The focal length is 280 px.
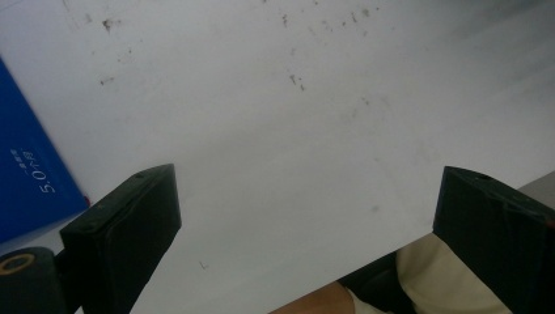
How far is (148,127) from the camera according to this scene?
217mm

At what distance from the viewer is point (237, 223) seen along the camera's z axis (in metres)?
0.227

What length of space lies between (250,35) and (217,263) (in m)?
0.182

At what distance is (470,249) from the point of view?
7.8 centimetres

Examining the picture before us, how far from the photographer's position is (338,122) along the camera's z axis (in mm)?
225

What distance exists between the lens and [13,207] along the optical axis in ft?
0.531

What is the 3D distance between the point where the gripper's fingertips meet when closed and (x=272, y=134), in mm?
114

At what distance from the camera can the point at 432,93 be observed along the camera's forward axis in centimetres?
22.7

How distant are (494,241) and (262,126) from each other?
0.563 feet

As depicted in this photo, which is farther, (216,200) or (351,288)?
(351,288)

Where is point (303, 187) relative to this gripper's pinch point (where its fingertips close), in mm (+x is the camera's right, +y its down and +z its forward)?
(11, 18, 115)

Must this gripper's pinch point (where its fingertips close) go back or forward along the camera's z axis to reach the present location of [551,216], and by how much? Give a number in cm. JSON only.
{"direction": "back", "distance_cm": 5.3}

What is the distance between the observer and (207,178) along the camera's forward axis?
0.732 ft

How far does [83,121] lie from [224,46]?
4.79 inches

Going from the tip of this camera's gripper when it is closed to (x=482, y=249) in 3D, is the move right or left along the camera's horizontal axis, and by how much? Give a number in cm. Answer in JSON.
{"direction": "right", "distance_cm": 4.3}

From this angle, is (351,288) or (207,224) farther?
(351,288)

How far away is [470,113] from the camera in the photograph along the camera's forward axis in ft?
0.753

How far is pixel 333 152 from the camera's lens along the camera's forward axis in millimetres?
227

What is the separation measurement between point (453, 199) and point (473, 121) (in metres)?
0.188

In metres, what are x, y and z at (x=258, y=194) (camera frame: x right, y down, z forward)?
(-0.014, 0.030, 0.226)

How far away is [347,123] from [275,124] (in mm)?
57

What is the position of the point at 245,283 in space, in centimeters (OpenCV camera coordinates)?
(-2.5, 10.4, 23.2)

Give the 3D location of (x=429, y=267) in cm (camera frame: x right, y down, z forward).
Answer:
(21.0, 15.2, 38.4)

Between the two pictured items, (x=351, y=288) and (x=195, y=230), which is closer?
(x=195, y=230)

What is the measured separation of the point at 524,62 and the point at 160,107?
0.961 feet
